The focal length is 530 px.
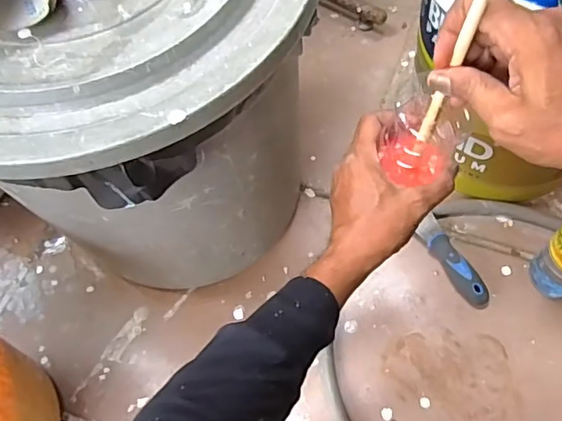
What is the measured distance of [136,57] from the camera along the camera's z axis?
15.52 inches

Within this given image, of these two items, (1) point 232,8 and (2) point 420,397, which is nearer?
(1) point 232,8

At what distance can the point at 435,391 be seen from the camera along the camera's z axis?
2.136 ft

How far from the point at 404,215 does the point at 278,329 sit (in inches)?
5.67

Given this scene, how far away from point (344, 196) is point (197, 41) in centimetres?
17.3

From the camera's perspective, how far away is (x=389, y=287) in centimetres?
71.9

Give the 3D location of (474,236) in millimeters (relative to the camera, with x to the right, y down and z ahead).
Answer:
(277, 38, 739)

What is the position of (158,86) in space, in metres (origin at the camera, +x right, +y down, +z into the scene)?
(-0.088, -0.091, 0.401)

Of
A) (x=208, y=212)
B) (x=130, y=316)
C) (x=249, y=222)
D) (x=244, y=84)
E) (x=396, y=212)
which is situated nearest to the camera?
(x=244, y=84)

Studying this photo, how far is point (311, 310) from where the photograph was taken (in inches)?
15.81

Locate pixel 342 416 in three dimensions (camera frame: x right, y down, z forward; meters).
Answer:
(0.077, 0.252, 0.647)

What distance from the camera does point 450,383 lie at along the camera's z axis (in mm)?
655

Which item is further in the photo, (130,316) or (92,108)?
(130,316)

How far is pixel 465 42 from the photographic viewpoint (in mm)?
327

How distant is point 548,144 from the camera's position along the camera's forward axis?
0.986ft

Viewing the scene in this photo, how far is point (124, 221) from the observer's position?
0.537 meters

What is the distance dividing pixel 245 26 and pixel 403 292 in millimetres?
436

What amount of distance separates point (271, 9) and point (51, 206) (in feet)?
0.902

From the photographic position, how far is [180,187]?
1.615ft

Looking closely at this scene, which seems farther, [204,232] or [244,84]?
[204,232]

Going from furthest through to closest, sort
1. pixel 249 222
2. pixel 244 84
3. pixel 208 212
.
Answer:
pixel 249 222 > pixel 208 212 > pixel 244 84

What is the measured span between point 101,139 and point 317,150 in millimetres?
494
